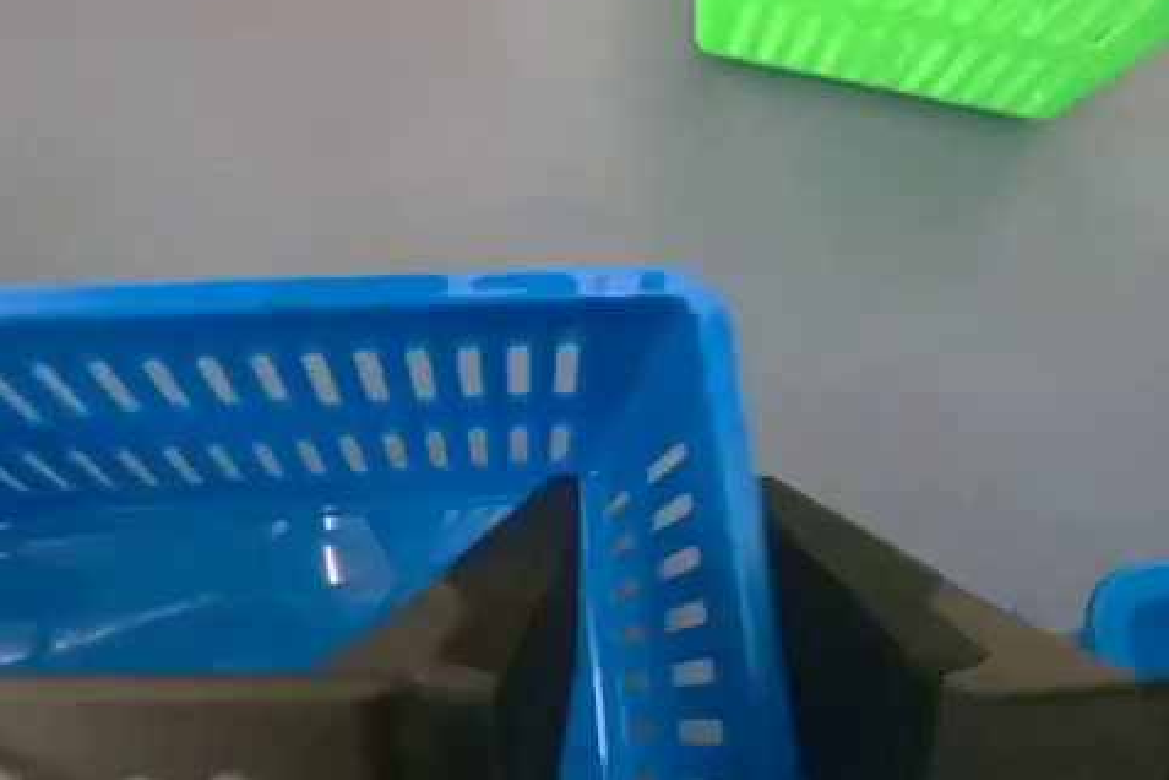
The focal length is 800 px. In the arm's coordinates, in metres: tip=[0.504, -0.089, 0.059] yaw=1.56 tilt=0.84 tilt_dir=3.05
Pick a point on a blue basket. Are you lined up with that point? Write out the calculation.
Blue basket: pixel (148, 477)
Spot straight below the gripper: (666, 508)
Offset right in the picture ≈ -0.081 m
Offset up in the picture ≈ 0.011 m
Picture right, in the arm's axes = (cos(yaw), sin(yaw)) = (cos(1.56), sin(1.56)) = (0.011, 1.000)
Picture up, in the arm's axes = (-sin(yaw), cos(yaw)) = (-1.000, 0.011)
Move = offset right × picture right + offset up × picture up = -0.081 × (0.011, 1.000) + 0.011 × (-1.000, 0.011) = (-0.012, -0.081) m
Goal = tip + move = (0.504, -0.089) + (-0.012, -0.081) = (0.492, -0.170) m
Distance to move = √((-0.012)² + (-0.081)²) = 0.082 m
Lined up (within 0.02 m)? 0.082 ≥ 0.02, so no
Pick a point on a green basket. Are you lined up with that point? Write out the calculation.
Green basket: pixel (986, 15)
Spot straight below the gripper: (666, 508)
Offset right in the picture ≈ 0.071 m
Offset up in the picture ≈ 0.106 m
Picture right, in the arm's axes = (cos(yaw), sin(yaw)) = (cos(1.56), sin(1.56)) = (0.011, 1.000)
Picture up, in the arm's axes = (-sin(yaw), cos(yaw)) = (-1.000, 0.011)
Move = offset right × picture right + offset up × picture up = 0.071 × (0.011, 1.000) + 0.106 × (-1.000, 0.011) = (-0.105, 0.072) m
Goal = tip + move = (0.504, -0.089) + (-0.105, 0.072) = (0.399, -0.017) m
Distance to move = √((-0.105)² + 0.072²) = 0.127 m
Lined up (within 0.02 m)? 0.127 ≥ 0.02, so no
